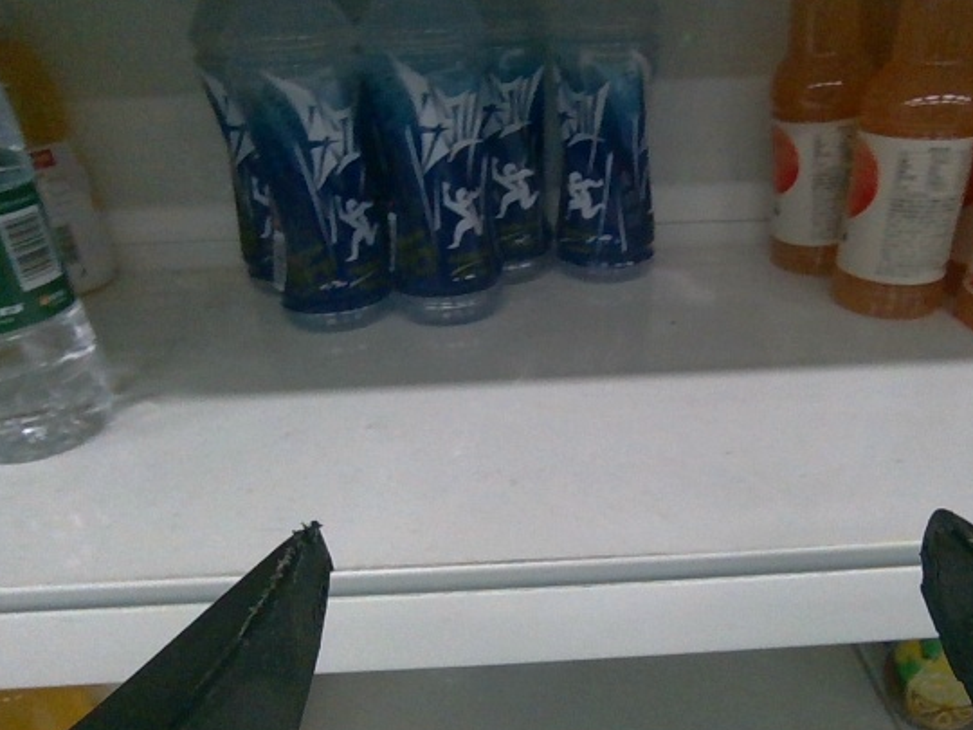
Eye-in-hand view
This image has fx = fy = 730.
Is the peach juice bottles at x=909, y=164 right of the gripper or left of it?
right
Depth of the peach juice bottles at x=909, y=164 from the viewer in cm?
about 38.5 cm
